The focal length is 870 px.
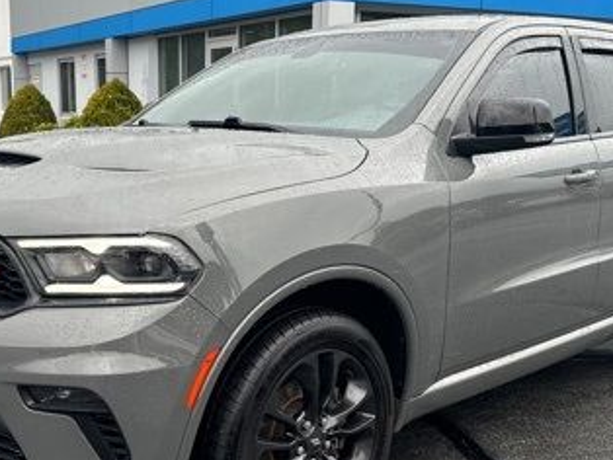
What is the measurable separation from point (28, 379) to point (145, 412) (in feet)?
1.05

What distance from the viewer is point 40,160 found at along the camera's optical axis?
2.80m

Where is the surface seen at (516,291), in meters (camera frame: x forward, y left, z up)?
(3.52, -0.84, -0.25)

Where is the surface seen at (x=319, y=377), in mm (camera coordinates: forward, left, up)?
(2816, -40, -479)

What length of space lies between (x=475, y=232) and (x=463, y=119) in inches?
16.8

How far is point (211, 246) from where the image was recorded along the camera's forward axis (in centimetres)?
240

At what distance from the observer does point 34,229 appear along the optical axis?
2.33 m

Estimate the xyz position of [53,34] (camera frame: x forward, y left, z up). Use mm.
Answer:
(19913, 5835, 4520)

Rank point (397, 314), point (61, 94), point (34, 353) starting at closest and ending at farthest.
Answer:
point (34, 353), point (397, 314), point (61, 94)

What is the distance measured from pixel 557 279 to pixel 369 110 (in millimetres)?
1127

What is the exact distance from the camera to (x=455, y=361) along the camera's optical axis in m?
3.33

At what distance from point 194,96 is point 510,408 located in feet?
7.21

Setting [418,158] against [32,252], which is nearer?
[32,252]

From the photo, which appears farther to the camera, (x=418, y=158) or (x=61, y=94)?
(x=61, y=94)

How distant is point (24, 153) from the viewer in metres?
2.89

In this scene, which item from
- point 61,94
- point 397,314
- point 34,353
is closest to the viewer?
point 34,353

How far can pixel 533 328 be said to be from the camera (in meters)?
3.69

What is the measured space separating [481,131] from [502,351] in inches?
36.5

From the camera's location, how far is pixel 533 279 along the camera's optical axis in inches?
142

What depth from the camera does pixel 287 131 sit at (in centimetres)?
331

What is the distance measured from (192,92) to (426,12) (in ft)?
29.3

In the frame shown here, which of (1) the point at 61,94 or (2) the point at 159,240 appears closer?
(2) the point at 159,240

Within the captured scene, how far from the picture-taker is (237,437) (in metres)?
2.52
